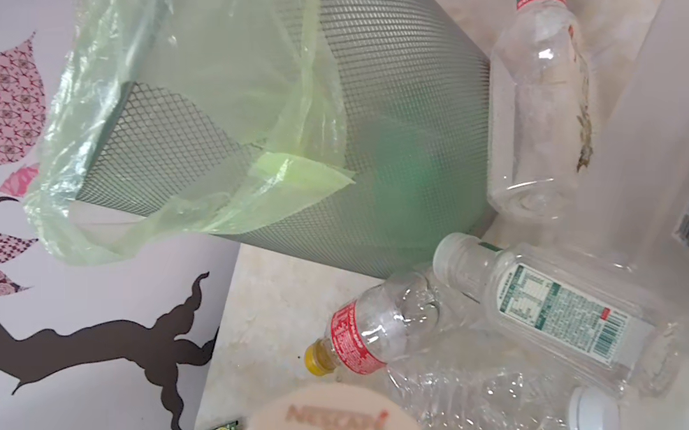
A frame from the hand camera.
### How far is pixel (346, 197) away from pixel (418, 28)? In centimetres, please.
Roughly 11.0 cm.

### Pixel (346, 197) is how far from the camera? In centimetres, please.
Depth: 30.4 cm.

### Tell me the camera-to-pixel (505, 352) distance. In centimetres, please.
33.8 cm from the camera.

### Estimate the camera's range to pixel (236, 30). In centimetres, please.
Around 21.1 cm.

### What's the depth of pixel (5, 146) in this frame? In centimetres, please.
It's about 60.1 cm away.

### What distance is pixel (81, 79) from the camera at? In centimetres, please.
Estimated at 19.6 cm.

